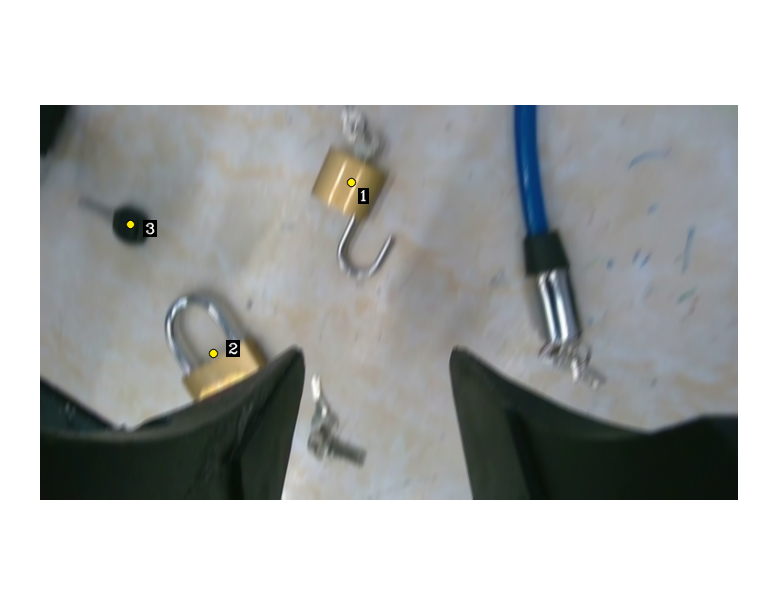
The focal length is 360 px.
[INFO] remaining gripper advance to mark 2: 6.5 cm
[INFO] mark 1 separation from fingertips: 11.2 cm
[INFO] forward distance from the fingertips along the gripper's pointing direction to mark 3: 12.9 cm
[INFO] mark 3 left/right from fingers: left 18.3 cm
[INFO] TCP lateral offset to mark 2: left 12.9 cm
